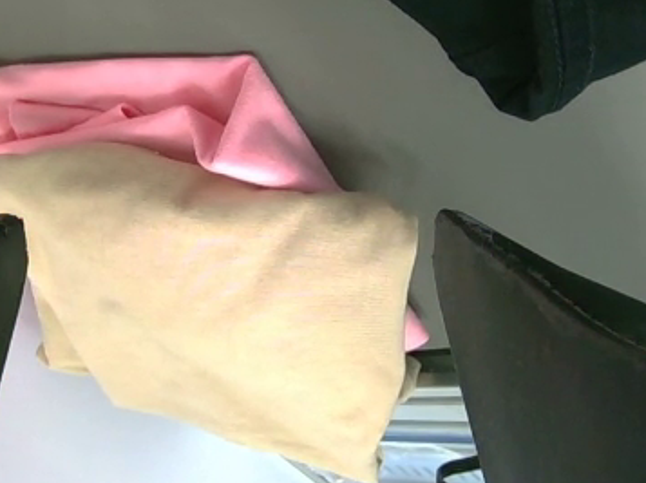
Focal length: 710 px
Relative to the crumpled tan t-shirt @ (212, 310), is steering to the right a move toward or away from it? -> away from
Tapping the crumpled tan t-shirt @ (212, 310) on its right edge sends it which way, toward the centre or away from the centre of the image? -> away from the centre
